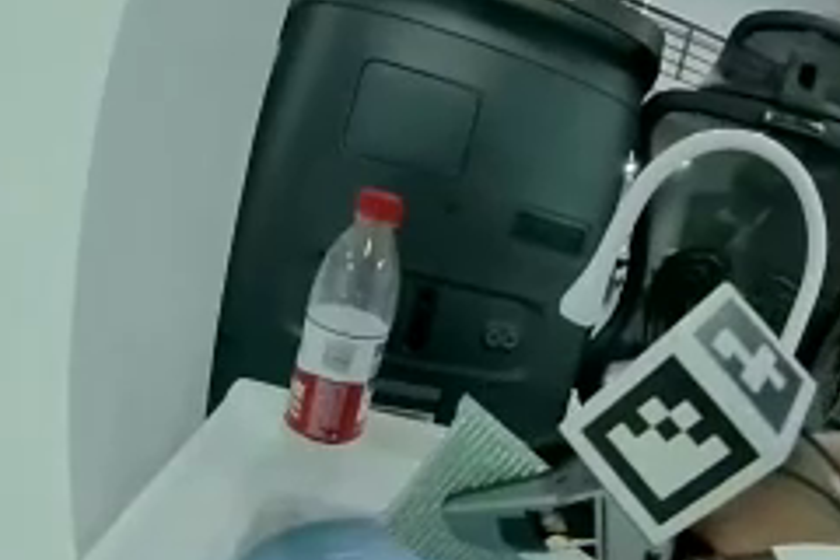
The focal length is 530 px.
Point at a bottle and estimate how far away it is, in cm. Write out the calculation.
Pixel: (355, 292)
Edges: (315, 437), (383, 191)
Apparent size = √((383 − 315)² + (437 − 191)²) = 255 px
Actual size ≈ 19.2 cm
Depth = focal length × actual size ÷ apparent size = 530 × 19.2 ÷ 255 = 39.9 cm
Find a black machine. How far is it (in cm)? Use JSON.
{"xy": [442, 75], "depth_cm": 63.5}
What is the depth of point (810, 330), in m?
0.919
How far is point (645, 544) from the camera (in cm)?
20.7
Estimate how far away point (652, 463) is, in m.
0.197
